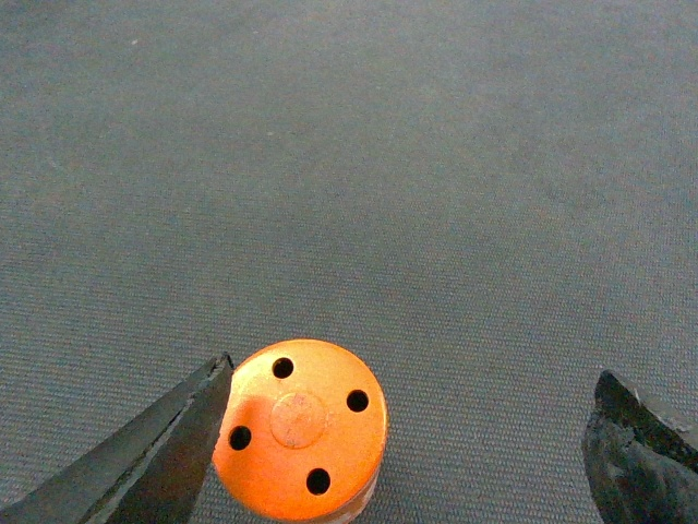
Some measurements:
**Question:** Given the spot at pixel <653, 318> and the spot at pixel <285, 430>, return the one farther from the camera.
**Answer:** Farther: the spot at pixel <653, 318>

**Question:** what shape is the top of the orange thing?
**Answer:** round, like a disc

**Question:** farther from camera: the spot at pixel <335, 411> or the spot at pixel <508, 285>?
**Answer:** It would be the spot at pixel <508, 285>.

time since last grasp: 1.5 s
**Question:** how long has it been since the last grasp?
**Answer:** it's been 1.5 s since the last grasp.

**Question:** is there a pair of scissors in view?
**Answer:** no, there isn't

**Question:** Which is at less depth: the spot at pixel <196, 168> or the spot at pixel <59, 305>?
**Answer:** The nearer one is the spot at pixel <59, 305>.

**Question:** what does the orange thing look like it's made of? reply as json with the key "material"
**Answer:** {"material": "plastic"}

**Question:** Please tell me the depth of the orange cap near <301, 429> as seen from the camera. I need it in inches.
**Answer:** 4.2 in.

